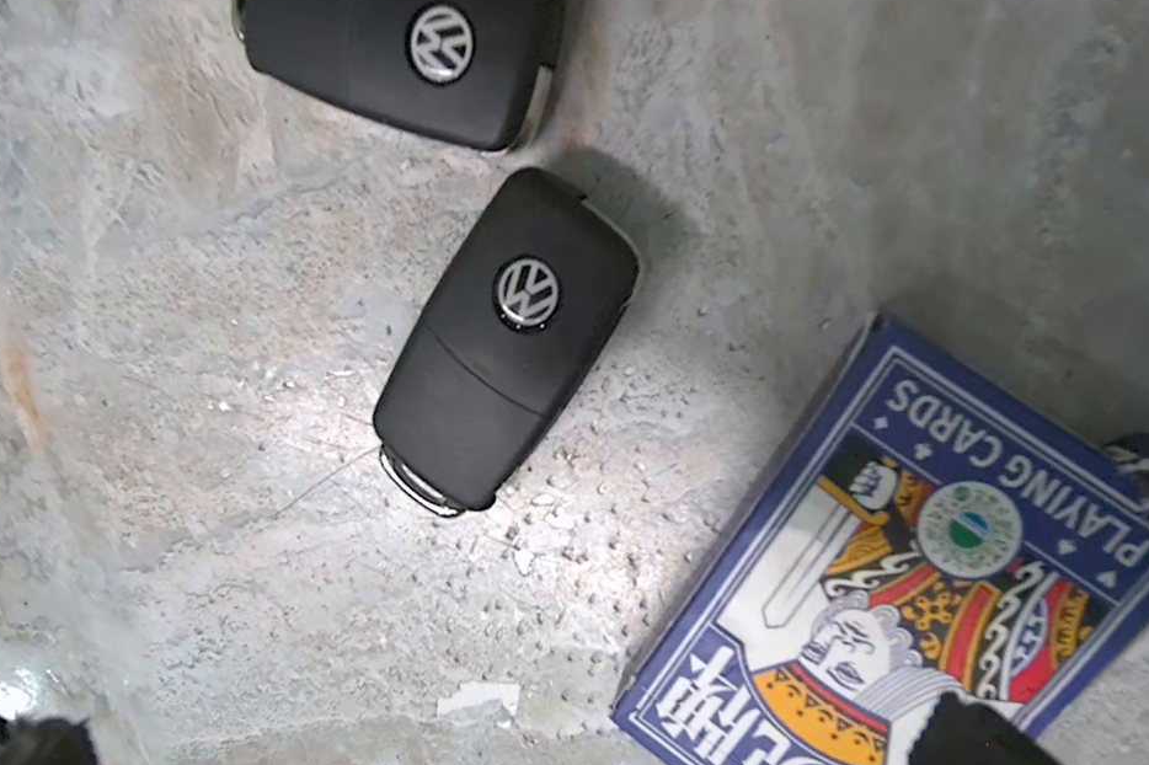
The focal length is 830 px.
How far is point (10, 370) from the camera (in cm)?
21.9
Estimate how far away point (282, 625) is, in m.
0.203
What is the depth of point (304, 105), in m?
0.189
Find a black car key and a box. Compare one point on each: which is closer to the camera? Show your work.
Black car key: at (538, 284), depth ≈ 16.4 cm
Box: at (940, 555), depth ≈ 14.4 cm
Depths: 14.4 < 16.4
Closer to the camera: box
